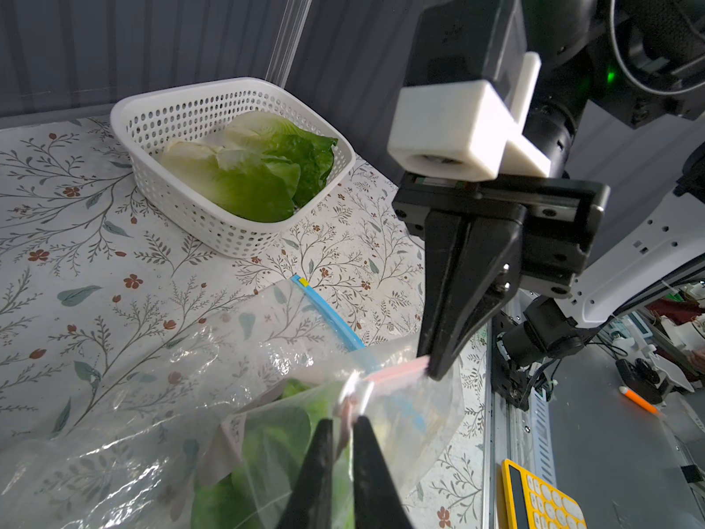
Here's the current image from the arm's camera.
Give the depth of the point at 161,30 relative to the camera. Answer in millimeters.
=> 466 millimeters
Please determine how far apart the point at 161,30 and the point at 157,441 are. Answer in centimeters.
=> 56.0 centimeters
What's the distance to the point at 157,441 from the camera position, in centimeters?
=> 24.2 centimeters
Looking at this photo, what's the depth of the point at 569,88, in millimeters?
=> 182 millimeters
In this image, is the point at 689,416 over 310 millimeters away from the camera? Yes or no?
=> Yes
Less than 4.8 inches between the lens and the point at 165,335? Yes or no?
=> No
